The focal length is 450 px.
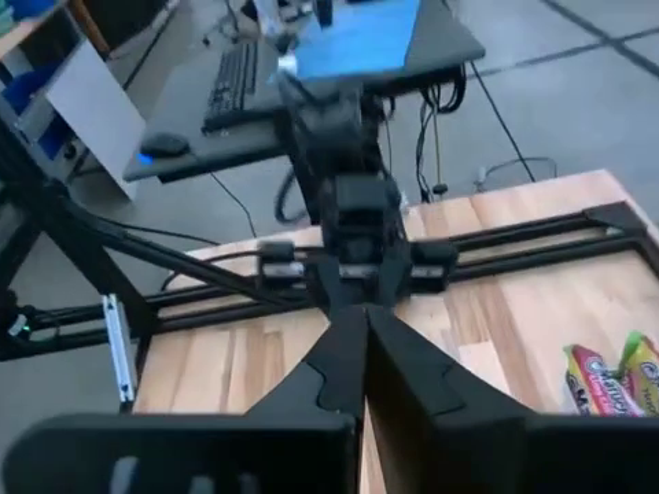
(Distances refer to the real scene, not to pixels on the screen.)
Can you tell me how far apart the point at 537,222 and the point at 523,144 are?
61.45 inches

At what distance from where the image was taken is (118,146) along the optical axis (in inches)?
95.62

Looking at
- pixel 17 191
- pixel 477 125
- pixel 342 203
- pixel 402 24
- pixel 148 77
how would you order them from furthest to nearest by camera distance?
pixel 148 77, pixel 477 125, pixel 402 24, pixel 17 191, pixel 342 203

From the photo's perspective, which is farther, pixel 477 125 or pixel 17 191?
pixel 477 125

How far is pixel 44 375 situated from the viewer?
1710 millimetres

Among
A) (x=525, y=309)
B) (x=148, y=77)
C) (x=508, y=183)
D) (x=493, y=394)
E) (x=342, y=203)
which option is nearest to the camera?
(x=493, y=394)

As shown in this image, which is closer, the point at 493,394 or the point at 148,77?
the point at 493,394

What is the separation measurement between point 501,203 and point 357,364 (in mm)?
721

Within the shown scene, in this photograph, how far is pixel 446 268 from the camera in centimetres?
43.6

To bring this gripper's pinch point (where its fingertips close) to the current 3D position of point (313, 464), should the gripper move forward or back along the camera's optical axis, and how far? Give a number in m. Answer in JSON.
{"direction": "back", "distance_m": 0.075}

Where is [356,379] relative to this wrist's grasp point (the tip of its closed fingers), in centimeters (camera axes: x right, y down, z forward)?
(-0.5, 0.1, -4.0)

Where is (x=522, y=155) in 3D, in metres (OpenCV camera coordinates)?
(0.862, -0.408, 1.992)

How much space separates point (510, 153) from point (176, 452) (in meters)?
2.191

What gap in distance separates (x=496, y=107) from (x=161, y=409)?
222.4cm

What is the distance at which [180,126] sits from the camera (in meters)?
1.095

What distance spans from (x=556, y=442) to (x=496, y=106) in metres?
2.534

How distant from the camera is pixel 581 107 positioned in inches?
84.85

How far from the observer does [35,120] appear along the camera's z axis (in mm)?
2018

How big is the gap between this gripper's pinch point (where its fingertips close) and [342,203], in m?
0.294

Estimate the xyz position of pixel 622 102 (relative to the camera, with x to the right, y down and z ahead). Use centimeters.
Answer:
(139.0, -68.7, 211.0)

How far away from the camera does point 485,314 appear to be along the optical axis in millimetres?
598

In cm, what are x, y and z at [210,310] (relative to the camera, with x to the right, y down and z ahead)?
(-18.4, 9.9, 68.7)

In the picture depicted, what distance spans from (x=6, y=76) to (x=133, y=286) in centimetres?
222.3

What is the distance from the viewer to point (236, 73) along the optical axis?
1182mm

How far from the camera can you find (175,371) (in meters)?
0.641

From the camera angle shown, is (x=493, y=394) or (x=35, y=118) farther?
(x=35, y=118)

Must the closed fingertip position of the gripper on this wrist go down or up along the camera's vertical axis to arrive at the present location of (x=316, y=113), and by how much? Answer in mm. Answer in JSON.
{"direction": "up", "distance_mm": 151}
